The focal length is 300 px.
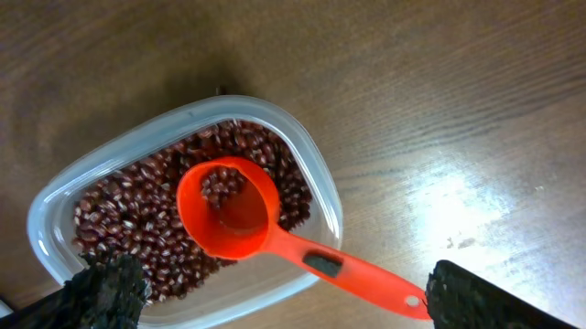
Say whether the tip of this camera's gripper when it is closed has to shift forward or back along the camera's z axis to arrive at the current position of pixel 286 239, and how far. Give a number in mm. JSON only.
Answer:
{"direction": "forward", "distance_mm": 66}

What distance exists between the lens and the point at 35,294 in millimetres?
262

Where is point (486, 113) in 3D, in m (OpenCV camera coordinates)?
(0.141, -0.036, 0.212)

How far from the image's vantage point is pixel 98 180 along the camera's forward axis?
166 millimetres

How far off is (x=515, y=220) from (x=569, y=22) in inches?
5.83

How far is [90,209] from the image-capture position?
0.17m

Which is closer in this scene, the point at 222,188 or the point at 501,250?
the point at 222,188

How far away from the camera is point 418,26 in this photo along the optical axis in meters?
0.19

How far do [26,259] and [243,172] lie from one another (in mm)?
229

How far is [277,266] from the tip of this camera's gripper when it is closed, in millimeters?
95

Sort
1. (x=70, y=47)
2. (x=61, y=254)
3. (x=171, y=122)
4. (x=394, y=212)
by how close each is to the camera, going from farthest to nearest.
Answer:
(x=394, y=212)
(x=70, y=47)
(x=61, y=254)
(x=171, y=122)

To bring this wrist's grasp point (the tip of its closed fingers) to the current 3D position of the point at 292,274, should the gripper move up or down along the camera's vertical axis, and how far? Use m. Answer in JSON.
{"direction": "down", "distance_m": 0.031}

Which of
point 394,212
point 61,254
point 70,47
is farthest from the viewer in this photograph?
point 394,212

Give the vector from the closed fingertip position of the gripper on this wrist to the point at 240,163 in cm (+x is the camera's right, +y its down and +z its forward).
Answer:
(-2.8, -3.5, 7.2)

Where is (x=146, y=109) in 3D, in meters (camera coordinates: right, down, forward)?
(-0.101, -0.038, 0.208)

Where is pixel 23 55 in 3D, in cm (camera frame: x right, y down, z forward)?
(-17.7, -7.2, 19.6)

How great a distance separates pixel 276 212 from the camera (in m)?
0.17

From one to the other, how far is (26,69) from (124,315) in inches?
8.05

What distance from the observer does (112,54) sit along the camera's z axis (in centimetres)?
19.6

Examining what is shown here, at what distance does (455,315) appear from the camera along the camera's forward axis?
8.1 cm

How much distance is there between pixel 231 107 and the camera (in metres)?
0.14

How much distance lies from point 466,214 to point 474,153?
0.173 ft

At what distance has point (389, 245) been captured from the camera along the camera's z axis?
0.818 feet

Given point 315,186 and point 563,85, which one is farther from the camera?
point 563,85

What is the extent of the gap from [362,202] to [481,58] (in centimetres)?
13.0

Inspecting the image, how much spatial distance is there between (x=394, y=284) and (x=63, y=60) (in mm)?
247
